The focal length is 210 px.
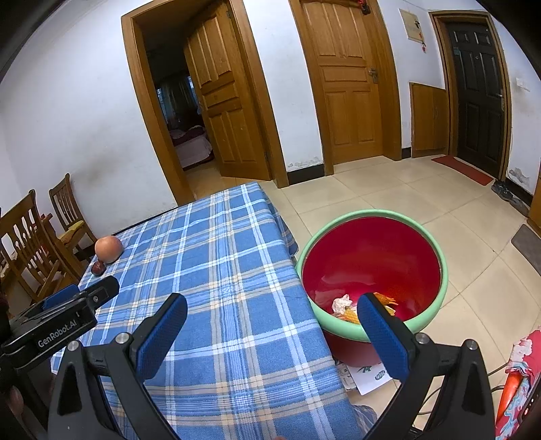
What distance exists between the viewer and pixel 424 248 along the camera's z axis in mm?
285

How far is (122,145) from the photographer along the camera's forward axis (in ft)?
4.12

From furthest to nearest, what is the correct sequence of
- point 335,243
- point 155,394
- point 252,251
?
point 335,243 > point 252,251 > point 155,394

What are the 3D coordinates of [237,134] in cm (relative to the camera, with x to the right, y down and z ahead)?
(-33.4, -100.1, 187.2)

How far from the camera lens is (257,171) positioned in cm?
202.6

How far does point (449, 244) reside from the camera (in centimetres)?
86.4

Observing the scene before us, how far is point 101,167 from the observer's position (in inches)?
50.33

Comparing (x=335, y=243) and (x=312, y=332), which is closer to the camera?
(x=312, y=332)

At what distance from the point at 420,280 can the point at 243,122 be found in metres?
1.90

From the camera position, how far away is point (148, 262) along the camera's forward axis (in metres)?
0.37

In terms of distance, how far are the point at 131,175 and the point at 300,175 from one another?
1487mm

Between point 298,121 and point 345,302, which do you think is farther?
point 298,121

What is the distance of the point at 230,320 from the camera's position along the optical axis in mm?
237

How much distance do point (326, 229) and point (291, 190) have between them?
4.643ft

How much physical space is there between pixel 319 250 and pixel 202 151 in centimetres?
336.4

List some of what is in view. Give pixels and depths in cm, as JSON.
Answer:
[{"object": "green-rimmed red basin", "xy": [372, 257], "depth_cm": 40.5}]

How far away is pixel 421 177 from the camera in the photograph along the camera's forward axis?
149.1 centimetres

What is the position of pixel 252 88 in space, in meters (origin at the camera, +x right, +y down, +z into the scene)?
(-0.157, -1.197, 1.391)
